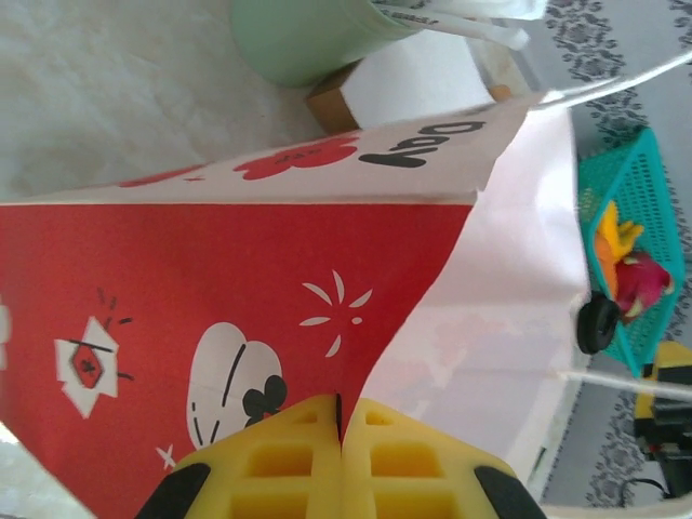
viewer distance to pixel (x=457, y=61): 18.8 in
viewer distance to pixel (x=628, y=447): 31.0 in
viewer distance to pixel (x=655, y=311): 30.6 in
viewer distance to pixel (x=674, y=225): 29.1 in
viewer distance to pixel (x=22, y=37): 11.2 in
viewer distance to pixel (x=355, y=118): 15.2 in
